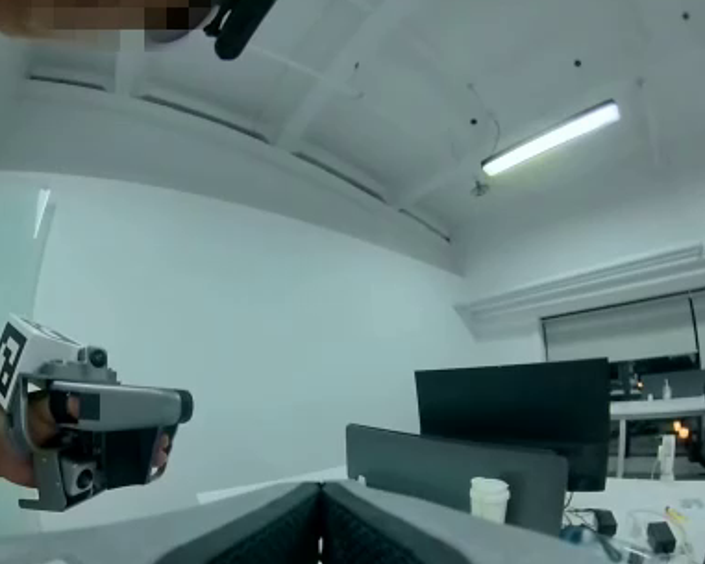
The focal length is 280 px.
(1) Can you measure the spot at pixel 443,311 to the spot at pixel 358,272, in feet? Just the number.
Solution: 4.4
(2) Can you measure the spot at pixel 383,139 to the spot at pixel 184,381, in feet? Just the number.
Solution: 9.0
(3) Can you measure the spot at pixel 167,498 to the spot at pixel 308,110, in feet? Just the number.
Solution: 9.5
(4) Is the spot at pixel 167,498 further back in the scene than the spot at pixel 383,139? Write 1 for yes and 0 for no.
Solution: 0
